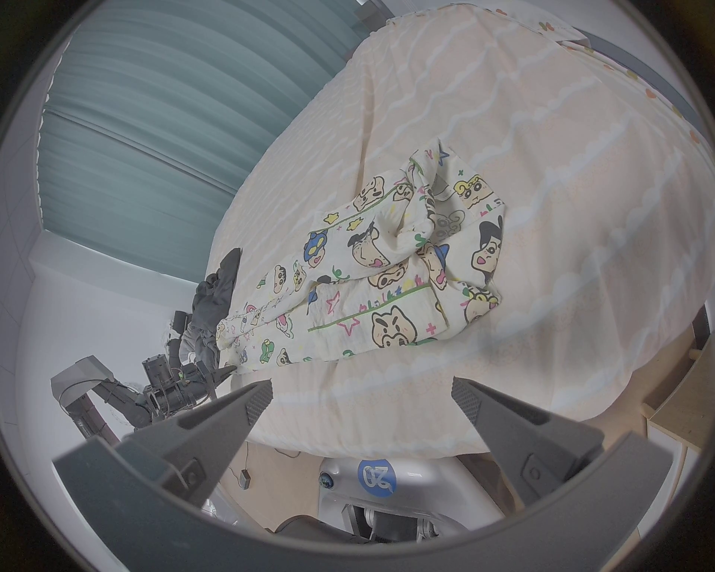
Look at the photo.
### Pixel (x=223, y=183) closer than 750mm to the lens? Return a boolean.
false

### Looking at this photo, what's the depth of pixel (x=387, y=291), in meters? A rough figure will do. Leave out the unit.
0.17

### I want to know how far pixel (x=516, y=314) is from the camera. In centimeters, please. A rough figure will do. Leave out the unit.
12

